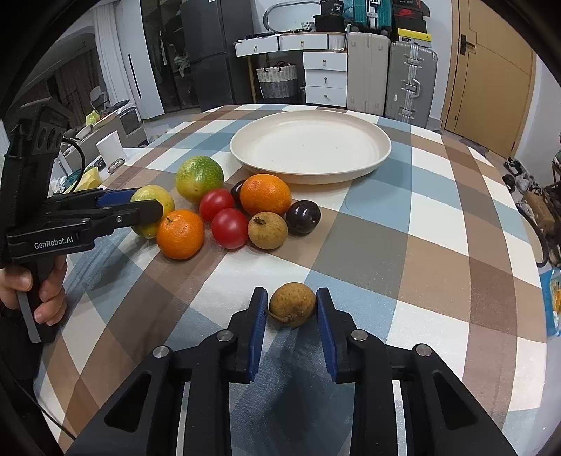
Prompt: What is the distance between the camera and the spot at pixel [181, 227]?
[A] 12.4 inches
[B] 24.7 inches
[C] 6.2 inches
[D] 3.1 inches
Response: C

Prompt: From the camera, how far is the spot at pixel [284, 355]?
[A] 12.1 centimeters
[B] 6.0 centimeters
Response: A

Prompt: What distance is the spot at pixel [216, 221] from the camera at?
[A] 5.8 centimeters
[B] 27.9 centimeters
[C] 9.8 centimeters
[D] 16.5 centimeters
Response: D

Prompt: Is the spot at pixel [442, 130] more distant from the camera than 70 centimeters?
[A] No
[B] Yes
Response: B

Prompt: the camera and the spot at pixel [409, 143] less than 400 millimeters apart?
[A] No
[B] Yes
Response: B

